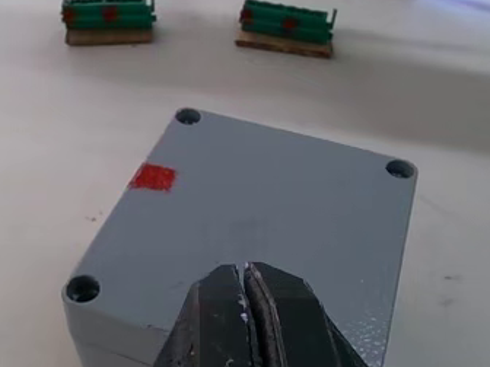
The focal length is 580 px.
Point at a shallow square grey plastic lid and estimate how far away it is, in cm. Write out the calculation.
Pixel: (311, 207)
Edge pixels: (104, 224), (396, 279)
Size in the image = √((396 − 104)² + (279 − 224)²) = 297 px
Real size ≈ 7.1 cm
Depth = focal length × real size ÷ size in the image = 580 × 7.1 ÷ 297 = 13.9 cm
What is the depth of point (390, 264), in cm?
13.4
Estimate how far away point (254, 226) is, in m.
0.143
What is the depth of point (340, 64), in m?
0.291
